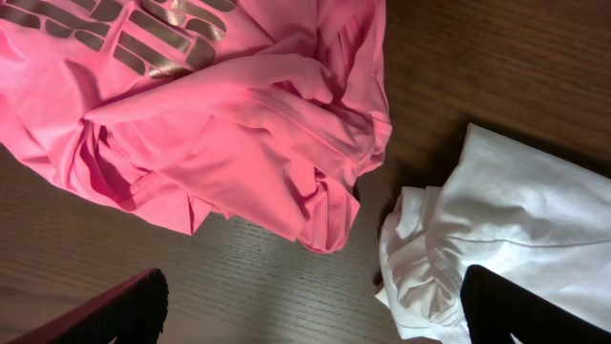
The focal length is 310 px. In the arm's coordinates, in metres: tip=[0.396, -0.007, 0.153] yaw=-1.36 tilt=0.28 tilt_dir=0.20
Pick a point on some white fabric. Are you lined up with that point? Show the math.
White fabric: at (514, 219)
Spot straight below the gripper: (305, 186)
Gap right in the image ≈ 0.156 m
Gap up in the image ≈ -0.023 m
Image right, in the arm's axes = (cos(yaw), sin(yaw)) = (cos(-1.36), sin(-1.36)) = (0.209, -0.978)
Image up, in the arm's axes = (-sin(yaw), cos(yaw)) = (0.978, 0.209)
Move = gap right · image right + gap up · image up = 0.156 · (0.209, -0.978) + (-0.023) · (0.978, 0.209) = (0.010, -0.157) m
New position = tip + move = (0.396, -0.007) + (0.010, -0.157) = (0.406, -0.164) m
Distance to move = √(0.010² + (-0.157)²) = 0.157 m
Lined up (within 0.02 m)? 0.157 ≥ 0.02, so no
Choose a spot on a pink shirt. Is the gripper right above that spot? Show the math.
Pink shirt: at (192, 108)
Spot straight below the gripper: (305, 186)
Gap right in the image ≈ -0.079 m
Gap up in the image ≈ 0.055 m
Image right, in the arm's axes = (cos(yaw), sin(yaw)) = (cos(-1.36), sin(-1.36)) = (0.209, -0.978)
Image up, in the arm's axes = (-sin(yaw), cos(yaw)) = (0.978, 0.209)
Move = gap right · image right + gap up · image up = -0.079 · (0.209, -0.978) + 0.055 · (0.978, 0.209) = (0.037, 0.089) m
New position = tip + move = (0.396, -0.007) + (0.037, 0.089) = (0.433, 0.082) m
Distance to move = √(0.037² + 0.089²) = 0.096 m
Lined up (within 0.02 m)? 0.096 ≥ 0.02, so no
